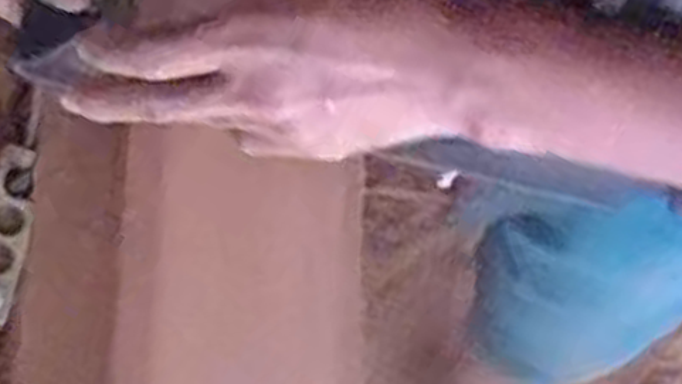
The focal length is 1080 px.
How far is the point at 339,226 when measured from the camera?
514 millimetres

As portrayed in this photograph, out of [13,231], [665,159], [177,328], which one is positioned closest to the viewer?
[665,159]

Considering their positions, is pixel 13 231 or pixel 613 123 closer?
pixel 613 123

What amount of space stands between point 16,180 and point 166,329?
2.307ft

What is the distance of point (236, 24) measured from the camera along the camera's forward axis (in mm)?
413

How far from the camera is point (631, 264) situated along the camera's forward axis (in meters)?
0.69

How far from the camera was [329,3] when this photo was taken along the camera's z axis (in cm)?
41.7

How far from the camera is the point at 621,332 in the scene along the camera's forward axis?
801mm

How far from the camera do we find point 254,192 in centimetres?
50.6

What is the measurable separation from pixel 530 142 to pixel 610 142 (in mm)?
29

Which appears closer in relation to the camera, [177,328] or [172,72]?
[172,72]

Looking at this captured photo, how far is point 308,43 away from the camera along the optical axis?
41.0 cm

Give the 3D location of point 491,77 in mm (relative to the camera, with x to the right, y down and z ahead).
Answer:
(55, -42, 402)

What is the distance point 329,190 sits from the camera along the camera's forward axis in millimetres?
514

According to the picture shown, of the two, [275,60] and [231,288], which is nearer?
[275,60]

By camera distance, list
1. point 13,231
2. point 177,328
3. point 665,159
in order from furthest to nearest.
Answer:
point 13,231
point 177,328
point 665,159

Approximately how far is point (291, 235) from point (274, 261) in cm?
1.4

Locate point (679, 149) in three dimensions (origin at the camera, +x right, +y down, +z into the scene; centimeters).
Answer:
(11.8, -1.5, 38.8)

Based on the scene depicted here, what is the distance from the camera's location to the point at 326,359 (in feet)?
1.64

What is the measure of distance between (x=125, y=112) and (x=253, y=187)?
82 millimetres

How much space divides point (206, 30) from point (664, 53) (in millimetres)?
168

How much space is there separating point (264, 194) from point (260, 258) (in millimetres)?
30

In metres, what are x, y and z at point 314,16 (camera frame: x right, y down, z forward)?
(-0.010, -0.067, 0.414)
